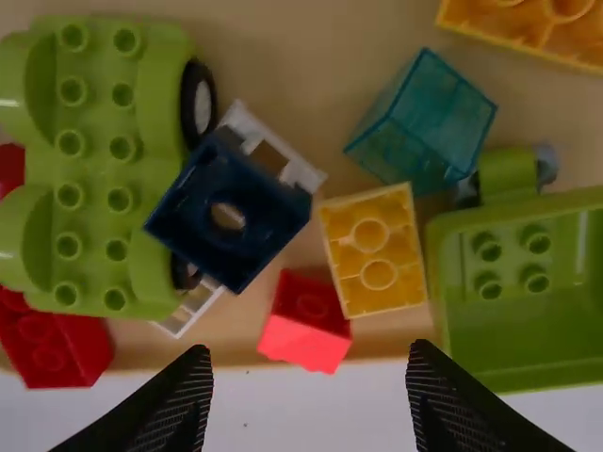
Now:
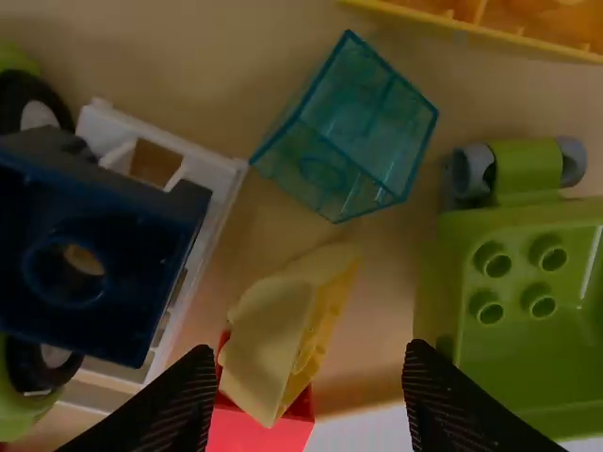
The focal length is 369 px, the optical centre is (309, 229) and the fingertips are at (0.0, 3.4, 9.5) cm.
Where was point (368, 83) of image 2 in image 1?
[439, 87]
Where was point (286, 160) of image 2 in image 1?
[373, 149]
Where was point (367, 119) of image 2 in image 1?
[440, 114]
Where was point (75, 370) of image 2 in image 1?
[200, 282]
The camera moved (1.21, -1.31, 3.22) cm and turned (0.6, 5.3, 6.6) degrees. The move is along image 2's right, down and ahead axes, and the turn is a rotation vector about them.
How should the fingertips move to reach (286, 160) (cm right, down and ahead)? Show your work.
In image 1: (373, 149)
Lens distortion: small
Corrected for the turn = (373, 149) rotated by (-0.6, -5.3, -6.6) degrees = (329, 149)
Shift in x = 329 - 286 = 43 px
Pixels from centre = 329 - 309 = 20 px
Depth = (focal length × move right - pixels from centre × move ahead) / shift = (369 × 1.21 - 20 × 3.22) / 43 = (446.49 - 64.4) / 43 = 382.09 / 43 = 8.9 cm
Right of the camera = (x - centre x) × depth / focal length = (286 - 309) × 8.9 / 369 = -0.6 cm
Down from the camera = (y - centre y) × depth / focal length = (160 - 229) × 8.9 / 369 = -1.7 cm
From the fingertips = (right, down, depth) - fingertips = (-0.6, -1.7, 8.9) - (0.0, 3.4, 9.5) = (-0.6, -5.1, -0.6) cm
Is that point where the fingertips would close? no
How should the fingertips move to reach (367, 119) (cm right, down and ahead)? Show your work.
In image 1: (440, 114)
Lens distortion: small
Corrected for the turn = (440, 114) rotated by (-0.6, -5.3, -6.6) degrees = (389, 109)
Shift in x = 389 - 367 = 22 px
Pixels from centre = 389 - 309 = 80 px
Depth = (focal length × move right - pixels from centre × move ahead) / shift = (369 × 1.21 - 80 × 3.22) / 22 = (446.49 - 257.6) / 22 = 188.89 / 22 = 8.6 cm
Right of the camera = (x - centre x) × depth / focal length = (367 - 309) × 8.6 / 369 = 1.4 cm
Down from the camera = (y - centre y) × depth / focal length = (119 - 229) × 8.6 / 369 = -2.6 cm
From the fingertips = (right, down, depth) - fingertips = (1.4, -2.6, 8.6) - (0.0, 3.4, 9.5) = (1.4, -6.0, -0.9) cm
Is that point where the fingertips would close? no
